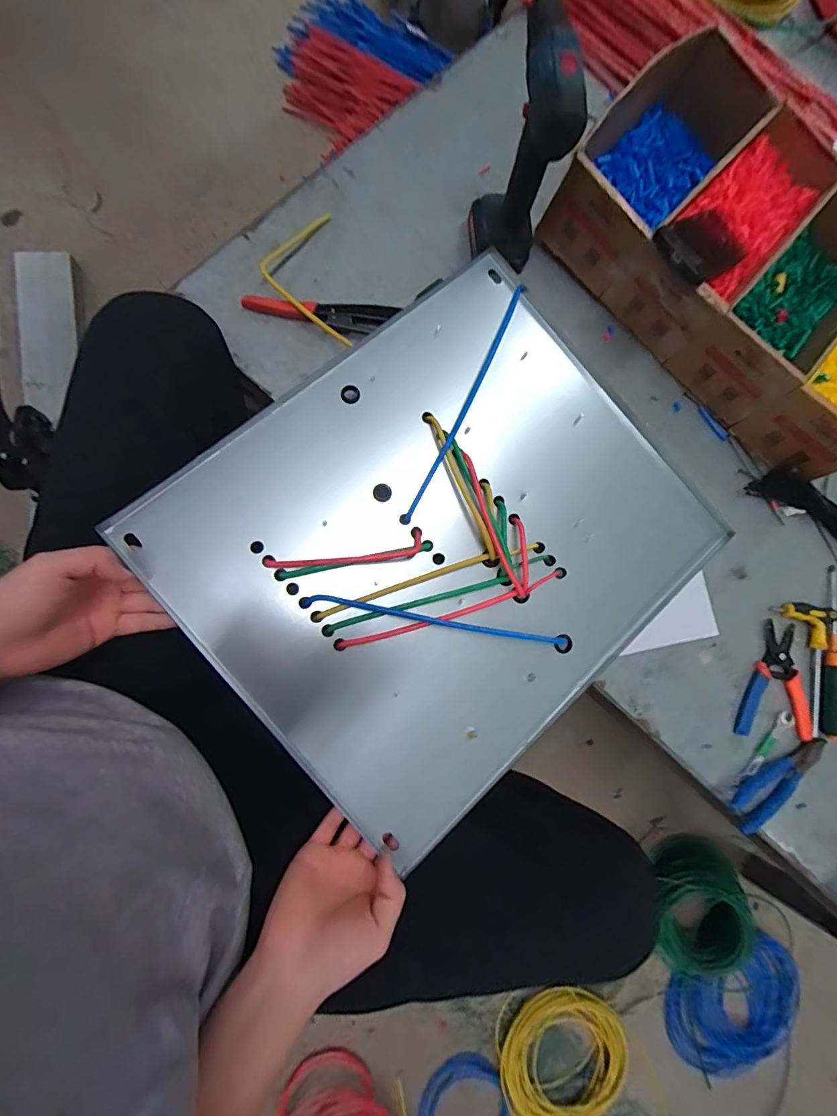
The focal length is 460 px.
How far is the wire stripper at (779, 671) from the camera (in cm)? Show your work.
Edges: (769, 619), (805, 744)
Real span ~ 17.1 cm
Apparent span = sqrt((805 - 769)**2 + (744 - 619)**2) = 130 px
Depth = focal length * real span / apparent span = 460 * 17.1 / 130 = 60.5 cm
